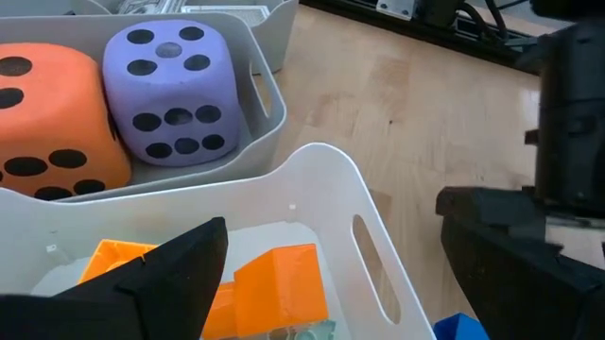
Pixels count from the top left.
To line the gripper up with the white tray at (378, 236), it needs to move 2.5 cm right.
Ignoring sideways offset, the orange die at (47, 118) is ahead of the fingertips along the gripper's pointing direction by 5.8 cm.
With the gripper as reference, the orange die at (47, 118) sits to the left.
Aiming the tool tip at the purple die at (170, 90) without moving forward requires 9.2 cm left and 3.9 cm up.
The gripper's remaining advance to be level with the purple die at (170, 90) is 9.4 cm.
